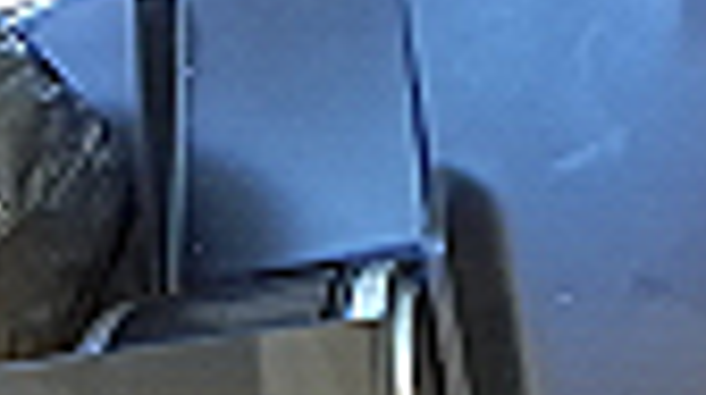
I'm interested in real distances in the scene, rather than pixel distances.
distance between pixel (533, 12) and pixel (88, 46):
31.7 cm
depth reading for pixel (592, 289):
39.4 cm
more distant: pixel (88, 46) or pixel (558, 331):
Pixel (88, 46)
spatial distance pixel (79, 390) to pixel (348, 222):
30.7 cm
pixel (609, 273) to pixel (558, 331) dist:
4.0 cm
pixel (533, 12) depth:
44.0 cm
